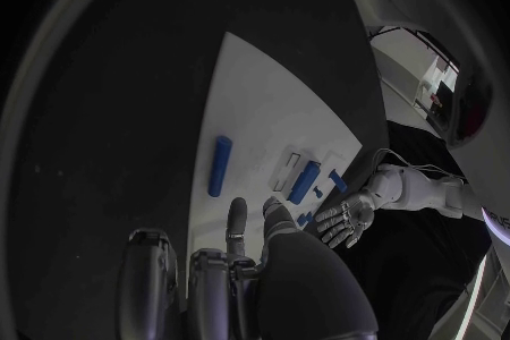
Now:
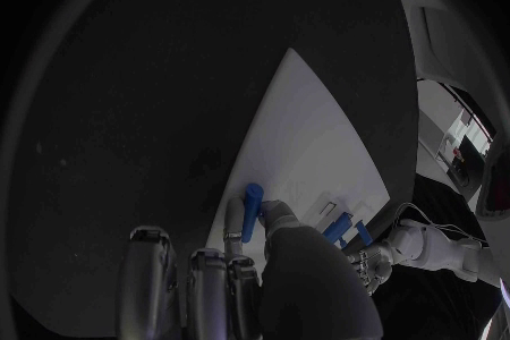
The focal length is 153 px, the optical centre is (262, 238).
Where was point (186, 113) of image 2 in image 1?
[154, 109]
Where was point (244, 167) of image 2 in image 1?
[209, 140]
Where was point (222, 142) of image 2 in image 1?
[187, 124]
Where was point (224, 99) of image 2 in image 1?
[183, 89]
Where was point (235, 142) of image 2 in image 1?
[197, 121]
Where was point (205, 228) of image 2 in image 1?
[186, 203]
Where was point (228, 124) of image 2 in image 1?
[189, 108]
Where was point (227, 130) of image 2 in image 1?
[189, 114]
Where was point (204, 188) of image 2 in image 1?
[179, 167]
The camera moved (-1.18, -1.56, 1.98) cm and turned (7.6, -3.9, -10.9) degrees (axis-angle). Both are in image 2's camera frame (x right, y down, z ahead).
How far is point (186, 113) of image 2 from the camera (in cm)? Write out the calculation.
In image 1: (154, 109)
Lens distortion: too large to triangulate
Estimated depth: about 6.8 cm
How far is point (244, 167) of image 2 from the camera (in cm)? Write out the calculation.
In image 1: (209, 140)
Lens distortion: too large to triangulate
Estimated depth: about 10.4 cm
